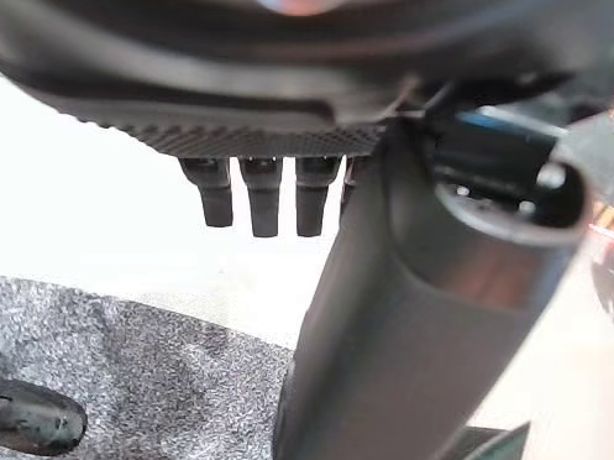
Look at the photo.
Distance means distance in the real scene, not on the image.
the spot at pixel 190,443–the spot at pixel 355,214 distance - 20.8 inches
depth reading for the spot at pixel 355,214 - 2.5 inches
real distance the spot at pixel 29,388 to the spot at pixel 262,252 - 13.5 inches
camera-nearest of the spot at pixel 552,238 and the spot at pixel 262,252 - The spot at pixel 552,238
